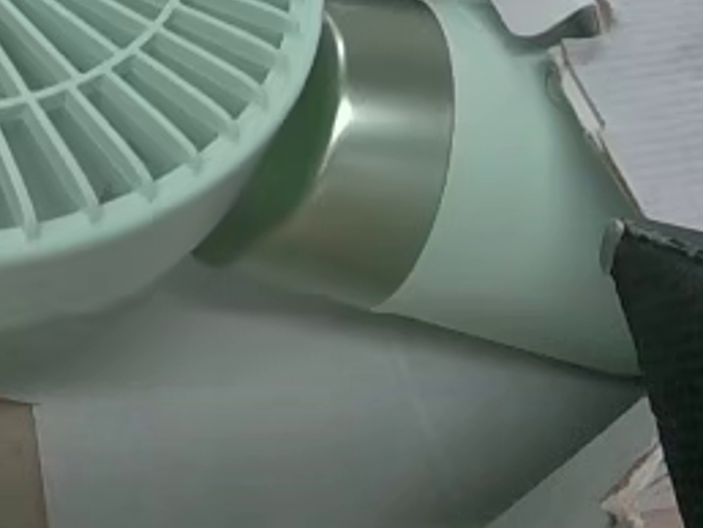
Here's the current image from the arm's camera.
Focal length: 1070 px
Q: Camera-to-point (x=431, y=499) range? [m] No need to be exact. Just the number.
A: 0.24
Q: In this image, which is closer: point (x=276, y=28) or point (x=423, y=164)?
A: point (x=276, y=28)
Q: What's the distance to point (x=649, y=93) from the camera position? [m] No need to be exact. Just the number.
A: 0.18
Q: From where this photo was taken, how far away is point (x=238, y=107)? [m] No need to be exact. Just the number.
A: 0.15
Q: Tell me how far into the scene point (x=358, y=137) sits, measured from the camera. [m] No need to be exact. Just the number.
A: 0.19
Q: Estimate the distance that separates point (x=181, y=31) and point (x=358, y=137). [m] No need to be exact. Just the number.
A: 0.04
